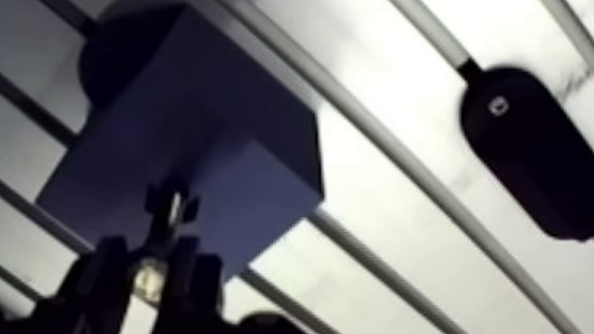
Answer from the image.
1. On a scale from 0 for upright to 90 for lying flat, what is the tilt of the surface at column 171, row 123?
about 89°
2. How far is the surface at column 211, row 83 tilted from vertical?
about 2°
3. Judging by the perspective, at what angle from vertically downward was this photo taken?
about 29°
